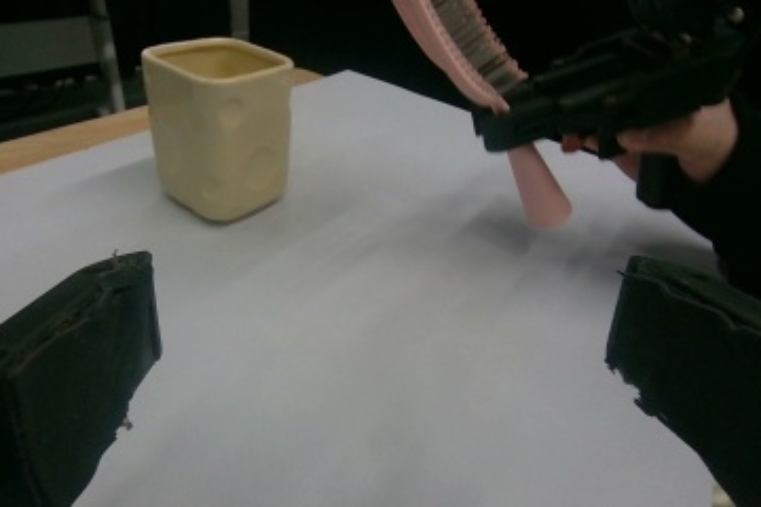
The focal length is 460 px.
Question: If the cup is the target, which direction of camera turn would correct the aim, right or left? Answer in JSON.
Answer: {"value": "left"}

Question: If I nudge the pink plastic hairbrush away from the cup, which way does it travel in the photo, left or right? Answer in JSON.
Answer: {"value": "right"}

